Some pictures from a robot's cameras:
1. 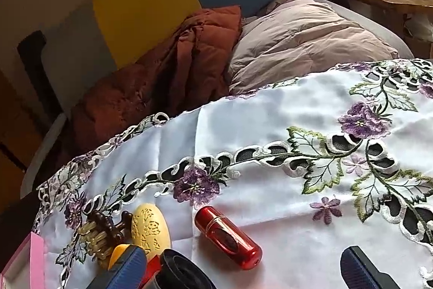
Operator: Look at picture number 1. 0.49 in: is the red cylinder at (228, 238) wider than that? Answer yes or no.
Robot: Yes.
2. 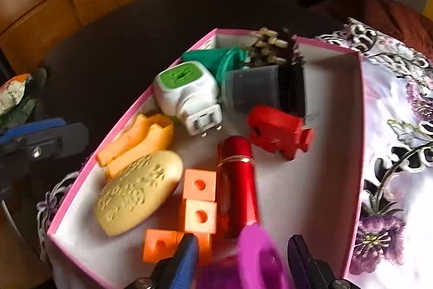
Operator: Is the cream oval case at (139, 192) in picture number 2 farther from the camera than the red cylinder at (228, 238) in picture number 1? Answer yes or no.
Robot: No.
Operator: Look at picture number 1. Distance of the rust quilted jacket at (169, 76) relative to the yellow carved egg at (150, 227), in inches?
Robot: 17.0 in.
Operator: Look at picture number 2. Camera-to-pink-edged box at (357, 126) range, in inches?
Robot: 6.7 in.
